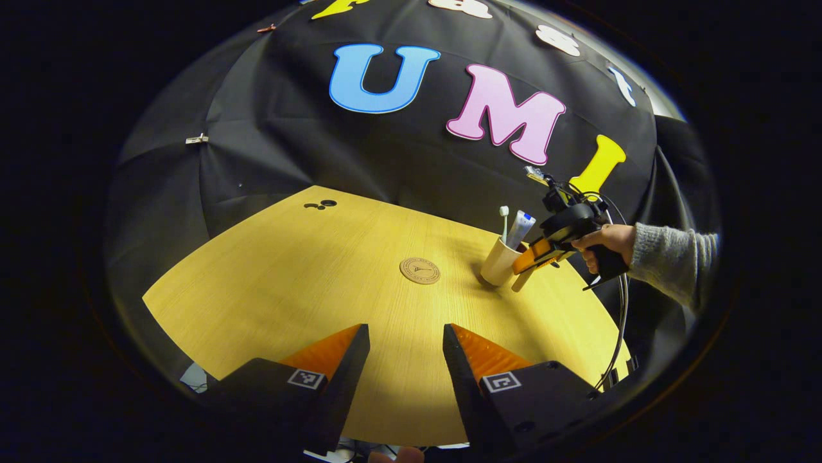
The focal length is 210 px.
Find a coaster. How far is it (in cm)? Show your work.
Location: (420, 271)
Edges: (400, 264), (439, 277)
Size in the image = √((439 - 400)² + (277 - 264)²) = 41 px
Real size ≈ 9.2 cm
Depth = focal length · real size / size in the image = 210 · 9.2 / 41 = 47.1 cm
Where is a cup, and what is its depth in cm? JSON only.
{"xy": [501, 260], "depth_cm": 39.9}
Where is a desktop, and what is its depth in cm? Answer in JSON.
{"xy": [308, 283], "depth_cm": 31.3}
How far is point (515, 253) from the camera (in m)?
0.376
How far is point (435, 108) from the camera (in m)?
0.491
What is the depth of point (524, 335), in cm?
30.6
